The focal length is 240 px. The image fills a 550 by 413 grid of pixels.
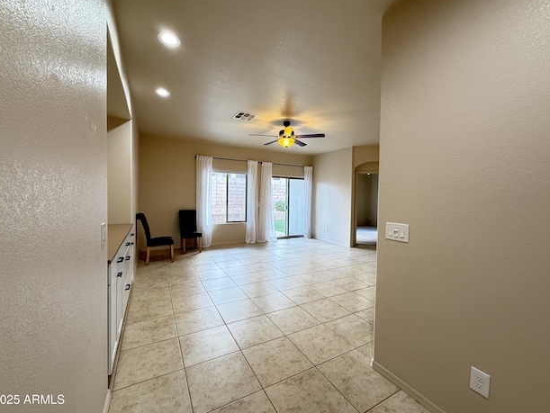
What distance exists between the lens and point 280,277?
3855 mm

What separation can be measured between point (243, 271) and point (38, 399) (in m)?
3.64

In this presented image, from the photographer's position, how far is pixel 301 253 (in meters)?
5.51

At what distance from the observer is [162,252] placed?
210 inches

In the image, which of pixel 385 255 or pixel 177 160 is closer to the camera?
pixel 385 255

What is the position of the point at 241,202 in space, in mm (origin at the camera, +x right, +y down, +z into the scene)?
(-909, -102, 6536)

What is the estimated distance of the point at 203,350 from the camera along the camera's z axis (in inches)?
80.8

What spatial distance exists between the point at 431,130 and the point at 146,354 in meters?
2.69

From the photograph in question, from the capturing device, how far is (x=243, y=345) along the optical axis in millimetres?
2119

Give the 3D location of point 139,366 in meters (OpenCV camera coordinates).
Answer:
(-1.04, 1.23, 1.86)

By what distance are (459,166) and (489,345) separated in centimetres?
95

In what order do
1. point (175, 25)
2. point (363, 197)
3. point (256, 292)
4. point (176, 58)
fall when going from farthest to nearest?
point (363, 197), point (256, 292), point (176, 58), point (175, 25)

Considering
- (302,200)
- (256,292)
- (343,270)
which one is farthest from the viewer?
(302,200)

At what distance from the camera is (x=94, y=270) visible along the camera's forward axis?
1156mm

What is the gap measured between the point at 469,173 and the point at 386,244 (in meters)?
0.68

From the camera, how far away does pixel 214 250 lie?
18.5 ft

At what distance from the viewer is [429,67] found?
4.65ft

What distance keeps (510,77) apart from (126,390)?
114 inches

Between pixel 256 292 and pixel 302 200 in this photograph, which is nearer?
pixel 256 292

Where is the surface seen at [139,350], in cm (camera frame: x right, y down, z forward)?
(-114, 122, 205)

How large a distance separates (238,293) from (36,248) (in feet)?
9.27

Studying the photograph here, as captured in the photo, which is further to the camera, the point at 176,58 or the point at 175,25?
the point at 176,58

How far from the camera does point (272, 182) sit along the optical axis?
686 centimetres
